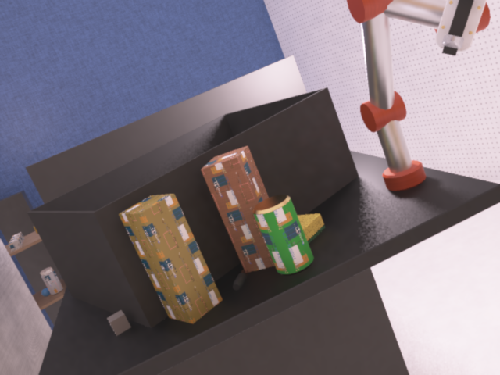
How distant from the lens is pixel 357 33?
3.536 m

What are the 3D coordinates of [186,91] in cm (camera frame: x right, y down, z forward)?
(-47.7, -72.3, 382.3)

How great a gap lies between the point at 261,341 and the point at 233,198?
974mm

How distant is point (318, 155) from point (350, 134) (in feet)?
9.974

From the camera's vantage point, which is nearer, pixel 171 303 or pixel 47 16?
pixel 171 303

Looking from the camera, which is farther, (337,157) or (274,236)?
(337,157)

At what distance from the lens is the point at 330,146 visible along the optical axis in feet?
3.741

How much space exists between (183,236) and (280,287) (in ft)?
0.578

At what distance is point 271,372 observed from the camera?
173.8cm

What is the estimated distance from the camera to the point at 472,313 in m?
2.075

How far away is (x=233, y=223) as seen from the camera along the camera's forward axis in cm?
89.3

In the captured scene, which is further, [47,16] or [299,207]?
[47,16]

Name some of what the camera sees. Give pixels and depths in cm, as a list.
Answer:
- box (171, 257): 79.6 cm
- can (283, 234): 81.9 cm

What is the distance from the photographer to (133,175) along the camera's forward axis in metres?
1.272

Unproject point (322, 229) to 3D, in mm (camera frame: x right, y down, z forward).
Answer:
(137, 79, 968)

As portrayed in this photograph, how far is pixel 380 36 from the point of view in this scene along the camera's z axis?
0.862 m

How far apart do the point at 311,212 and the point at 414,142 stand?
270.9 centimetres

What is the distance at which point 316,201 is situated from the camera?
1108 millimetres
